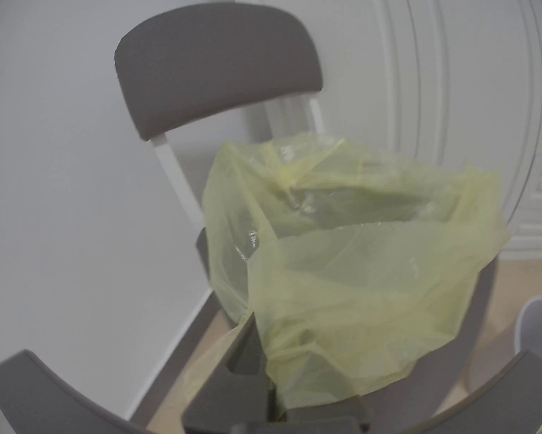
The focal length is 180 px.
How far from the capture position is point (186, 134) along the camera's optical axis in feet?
1.507

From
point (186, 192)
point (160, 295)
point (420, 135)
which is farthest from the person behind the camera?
point (160, 295)

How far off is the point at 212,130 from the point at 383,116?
49.0cm

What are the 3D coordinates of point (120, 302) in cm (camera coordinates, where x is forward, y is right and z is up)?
(34.0, -36.1, -20.7)

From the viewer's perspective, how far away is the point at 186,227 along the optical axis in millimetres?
508

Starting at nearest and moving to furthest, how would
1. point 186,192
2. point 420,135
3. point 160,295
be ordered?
point 186,192 < point 420,135 < point 160,295

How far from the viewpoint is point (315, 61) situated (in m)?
0.313

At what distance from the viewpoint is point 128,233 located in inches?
14.41

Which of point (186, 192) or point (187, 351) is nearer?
point (186, 192)

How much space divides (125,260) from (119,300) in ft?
0.334

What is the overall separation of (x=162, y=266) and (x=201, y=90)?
17.07 inches

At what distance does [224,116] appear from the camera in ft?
1.798

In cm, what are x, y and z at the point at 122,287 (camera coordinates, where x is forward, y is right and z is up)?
(34.8, -35.4, -17.1)

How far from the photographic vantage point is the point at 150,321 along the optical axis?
0.405 metres

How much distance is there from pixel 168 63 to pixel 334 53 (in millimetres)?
350

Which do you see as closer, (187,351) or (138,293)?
(138,293)

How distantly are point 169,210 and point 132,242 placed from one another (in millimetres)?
128

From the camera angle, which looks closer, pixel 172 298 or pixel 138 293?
pixel 138 293

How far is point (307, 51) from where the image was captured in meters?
0.296

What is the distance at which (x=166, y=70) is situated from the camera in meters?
0.192

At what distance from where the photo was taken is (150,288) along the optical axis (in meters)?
0.414

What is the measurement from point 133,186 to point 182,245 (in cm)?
21.3

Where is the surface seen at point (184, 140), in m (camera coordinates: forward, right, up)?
(0.458, -0.244, 0.211)
